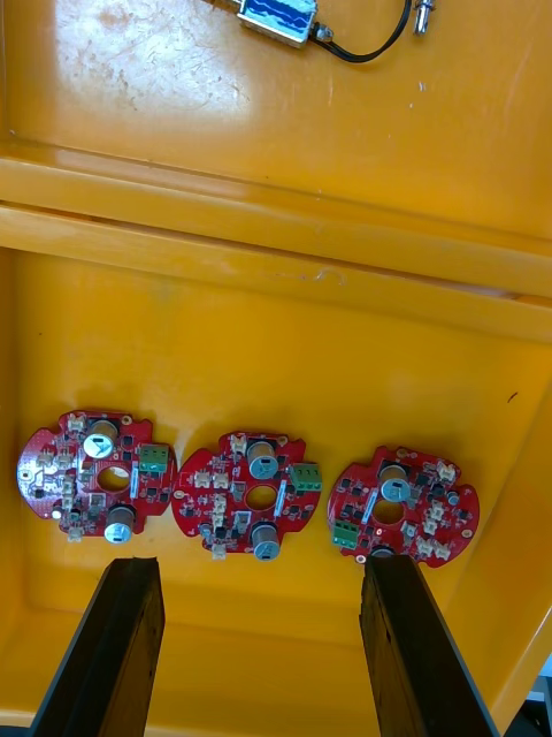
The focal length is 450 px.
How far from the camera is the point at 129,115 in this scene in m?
0.207

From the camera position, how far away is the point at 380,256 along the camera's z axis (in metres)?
0.168

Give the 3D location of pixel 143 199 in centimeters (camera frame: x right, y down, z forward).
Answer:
(-4.3, -5.6, 16.0)

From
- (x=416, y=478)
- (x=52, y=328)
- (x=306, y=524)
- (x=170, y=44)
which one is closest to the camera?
(x=170, y=44)

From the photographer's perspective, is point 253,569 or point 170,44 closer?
point 170,44

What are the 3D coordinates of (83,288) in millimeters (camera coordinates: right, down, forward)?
(-95, -36, 236)

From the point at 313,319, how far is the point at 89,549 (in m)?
0.218

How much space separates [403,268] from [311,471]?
0.142 m

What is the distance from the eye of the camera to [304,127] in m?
0.209

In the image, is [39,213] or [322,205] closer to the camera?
[39,213]

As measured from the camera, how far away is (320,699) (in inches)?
12.23

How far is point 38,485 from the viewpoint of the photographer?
0.265 m

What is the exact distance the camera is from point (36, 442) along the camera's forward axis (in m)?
0.254

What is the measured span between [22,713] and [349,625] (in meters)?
0.220

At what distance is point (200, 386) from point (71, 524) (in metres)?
0.122

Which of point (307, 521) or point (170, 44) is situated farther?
point (307, 521)

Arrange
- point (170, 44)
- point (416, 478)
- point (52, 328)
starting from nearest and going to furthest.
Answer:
point (170, 44)
point (52, 328)
point (416, 478)

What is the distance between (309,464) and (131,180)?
0.183 metres

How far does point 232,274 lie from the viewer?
0.559 feet

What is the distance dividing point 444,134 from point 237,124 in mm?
97

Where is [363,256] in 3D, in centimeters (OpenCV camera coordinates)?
(3.7, -3.8, 16.8)

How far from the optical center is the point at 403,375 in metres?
0.256

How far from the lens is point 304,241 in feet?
0.545
